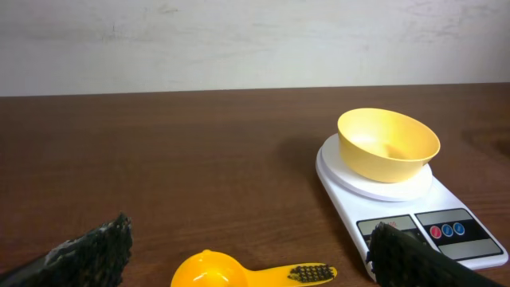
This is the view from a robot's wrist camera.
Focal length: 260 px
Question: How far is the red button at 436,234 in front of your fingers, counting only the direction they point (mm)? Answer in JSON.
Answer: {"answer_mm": 134}

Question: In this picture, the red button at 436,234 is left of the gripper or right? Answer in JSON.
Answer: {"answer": "right"}

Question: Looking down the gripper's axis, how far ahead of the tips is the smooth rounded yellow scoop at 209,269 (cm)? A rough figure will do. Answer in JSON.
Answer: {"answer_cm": 9}

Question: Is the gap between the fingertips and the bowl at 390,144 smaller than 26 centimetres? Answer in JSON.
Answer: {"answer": false}

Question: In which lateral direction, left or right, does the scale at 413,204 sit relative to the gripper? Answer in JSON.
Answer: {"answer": "right"}

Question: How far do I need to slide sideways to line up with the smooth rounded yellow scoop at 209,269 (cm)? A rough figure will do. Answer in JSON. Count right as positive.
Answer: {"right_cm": -4}

